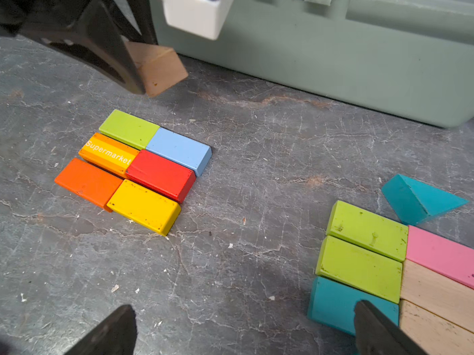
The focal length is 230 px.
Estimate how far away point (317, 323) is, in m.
0.175
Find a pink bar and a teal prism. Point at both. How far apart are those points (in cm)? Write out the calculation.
Pink bar: at (446, 258), depth ≈ 18.0 cm
Teal prism: at (334, 303), depth ≈ 16.8 cm
Offset in the image plane ≈ 9.8 cm
Depth offset = 18.0 − 16.8 = 1.2 cm
Total distance = √(offset in the image plane² + depth offset²) = √(9.8² + 1.2²) = 9.9 cm
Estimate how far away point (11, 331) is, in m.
0.174
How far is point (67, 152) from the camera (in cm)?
24.6
